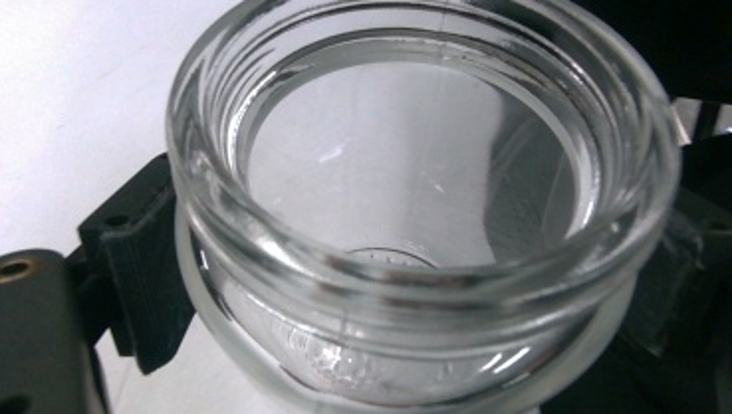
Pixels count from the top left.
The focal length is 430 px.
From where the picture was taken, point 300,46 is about 12.9 cm away.
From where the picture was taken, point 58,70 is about 30.9 cm away.
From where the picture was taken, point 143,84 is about 30.9 cm away.
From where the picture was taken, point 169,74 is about 31.7 cm away.
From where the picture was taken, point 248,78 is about 12.1 cm away.
